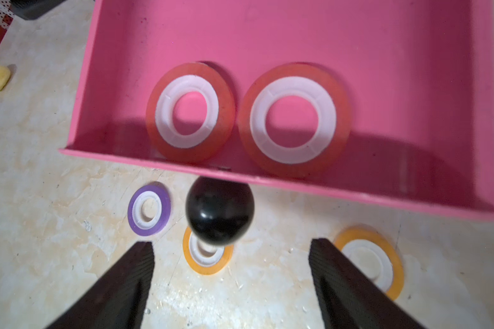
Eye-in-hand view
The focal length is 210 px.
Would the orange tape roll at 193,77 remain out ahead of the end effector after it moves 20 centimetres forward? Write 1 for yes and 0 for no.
0
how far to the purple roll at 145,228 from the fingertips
Around 193 millimetres
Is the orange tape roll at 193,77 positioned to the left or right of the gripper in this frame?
Left
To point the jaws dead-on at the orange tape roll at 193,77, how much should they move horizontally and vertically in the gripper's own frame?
Left: 21 millimetres, up: 61 millimetres
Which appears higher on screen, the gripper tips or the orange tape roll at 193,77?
The orange tape roll at 193,77
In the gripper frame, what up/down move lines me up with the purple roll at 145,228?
Down: 116 millimetres
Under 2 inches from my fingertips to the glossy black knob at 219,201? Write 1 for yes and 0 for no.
1
